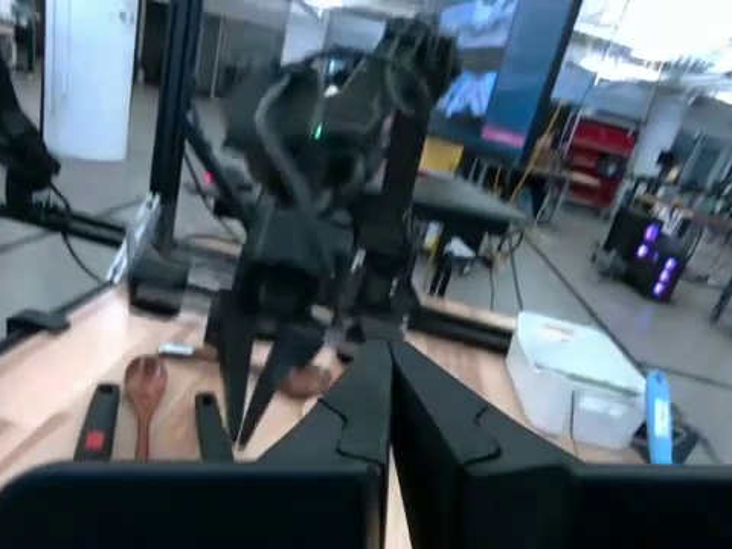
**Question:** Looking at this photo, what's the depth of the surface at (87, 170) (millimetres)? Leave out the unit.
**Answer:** 3681

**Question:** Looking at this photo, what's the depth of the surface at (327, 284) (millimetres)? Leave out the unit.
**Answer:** 322

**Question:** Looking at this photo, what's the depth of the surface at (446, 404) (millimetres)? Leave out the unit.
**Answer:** 73

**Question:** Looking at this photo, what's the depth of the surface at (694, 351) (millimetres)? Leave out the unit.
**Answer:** 3603

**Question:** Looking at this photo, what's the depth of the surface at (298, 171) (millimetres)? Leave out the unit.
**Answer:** 326

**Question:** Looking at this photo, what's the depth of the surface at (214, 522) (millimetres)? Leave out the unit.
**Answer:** 35

